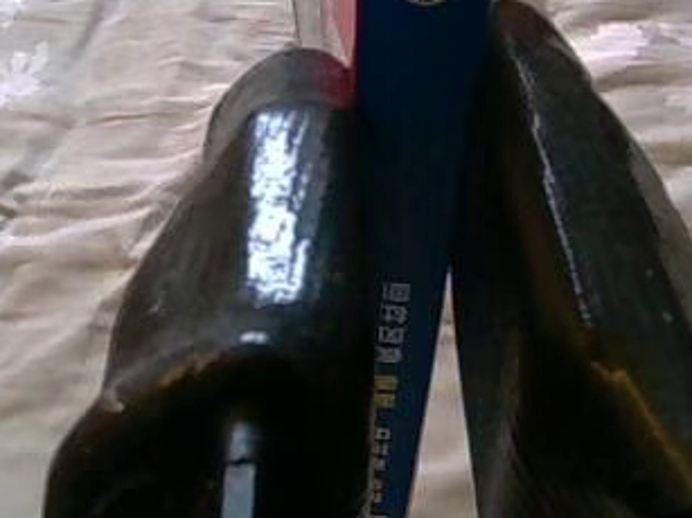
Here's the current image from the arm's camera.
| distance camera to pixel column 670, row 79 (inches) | 15.0 |
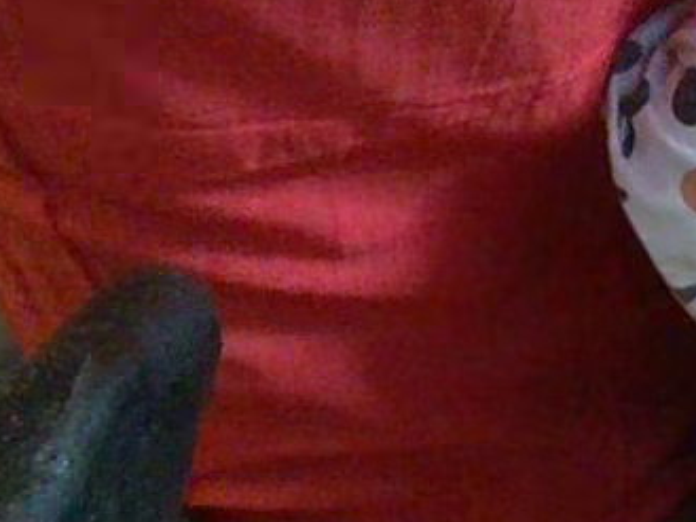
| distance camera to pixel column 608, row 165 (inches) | 10.4 |
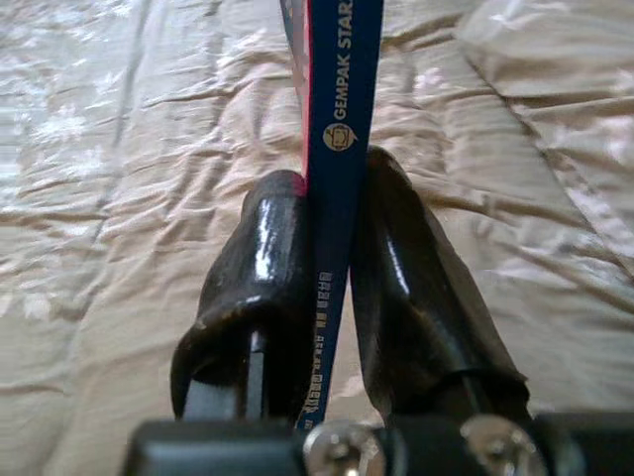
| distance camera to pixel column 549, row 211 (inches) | 12.3 |
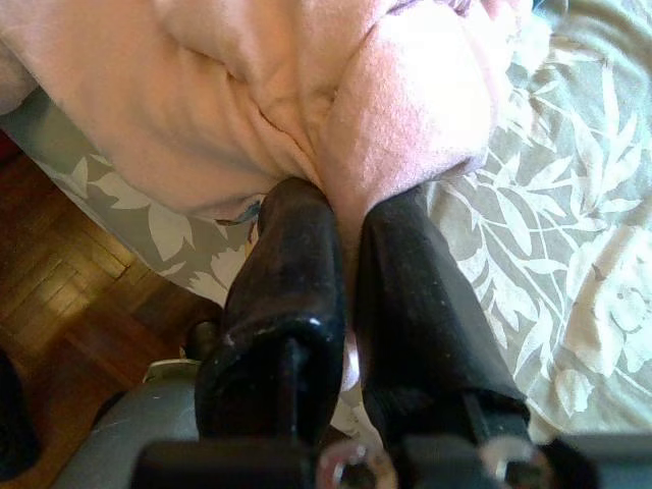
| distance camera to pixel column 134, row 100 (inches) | 4.2 |
